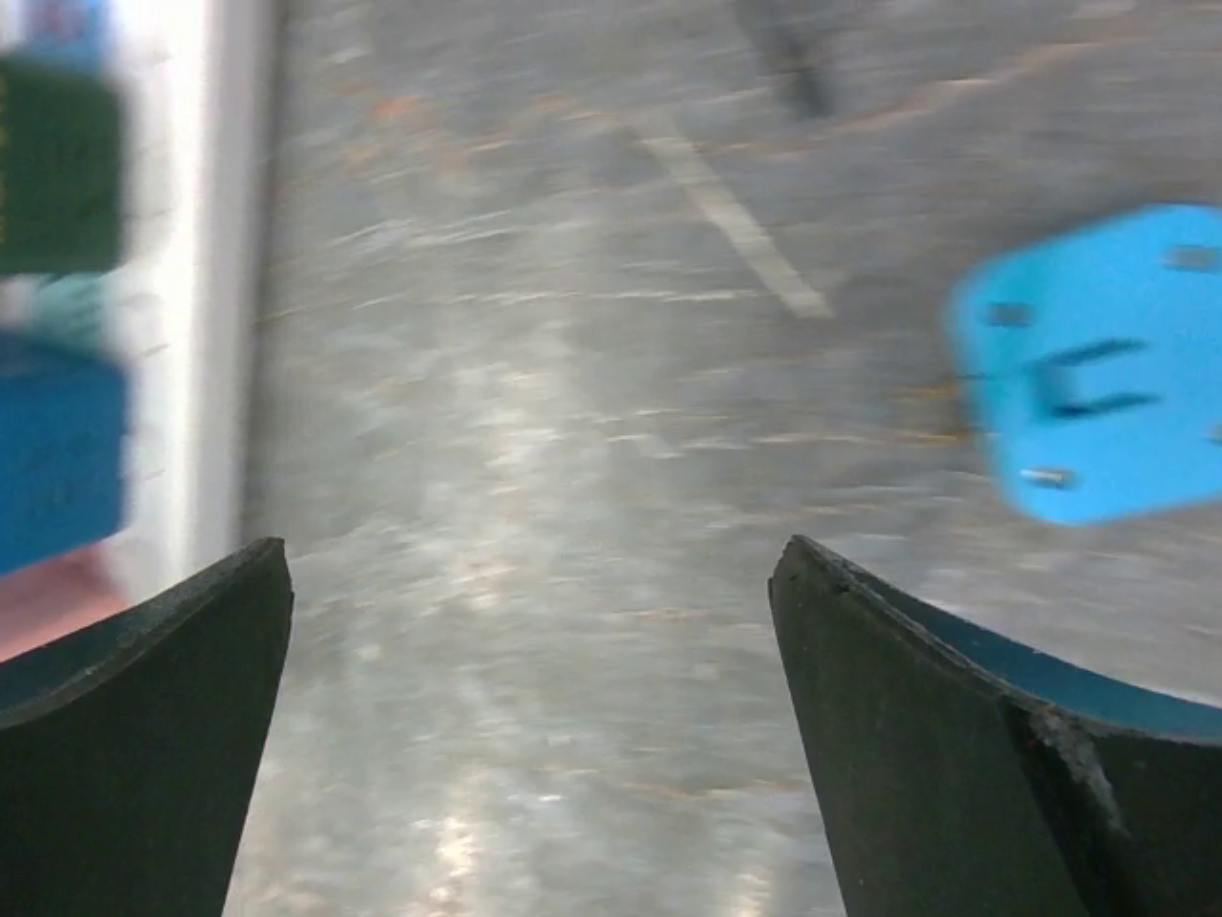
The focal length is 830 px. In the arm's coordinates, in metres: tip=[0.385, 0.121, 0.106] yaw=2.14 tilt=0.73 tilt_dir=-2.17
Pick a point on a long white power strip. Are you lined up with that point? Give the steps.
Long white power strip: at (188, 48)
Where the gripper would land if it went straight down: (649, 447)
Offset right in the image ≈ -0.126 m
Offset up in the image ≈ 0.110 m
Image right, in the arm's axes = (cos(yaw), sin(yaw)) = (cos(2.14), sin(2.14)) = (-0.539, 0.842)
Image up, in the arm's axes = (-sin(yaw), cos(yaw)) = (-0.842, -0.539)
Move = offset right × image right + offset up × image up = -0.126 × (-0.539, 0.842) + 0.110 × (-0.842, -0.539) = (-0.025, -0.165) m
Target = tip + move = (0.385, 0.121) + (-0.025, -0.165) = (0.360, -0.044) m
Distance to move = √((-0.025)² + (-0.165)²) = 0.167 m
Lined up (within 0.02 m)? 0.167 ≥ 0.02, so no
